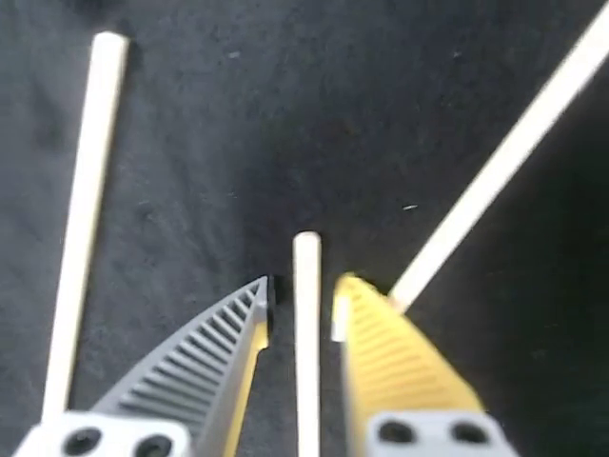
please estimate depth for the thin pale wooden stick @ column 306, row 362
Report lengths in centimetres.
13.0 cm
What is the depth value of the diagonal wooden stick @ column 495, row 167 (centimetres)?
10.5 cm
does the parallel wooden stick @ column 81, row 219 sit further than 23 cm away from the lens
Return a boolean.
False
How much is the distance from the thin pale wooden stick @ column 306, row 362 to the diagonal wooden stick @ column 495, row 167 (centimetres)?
7.5 cm
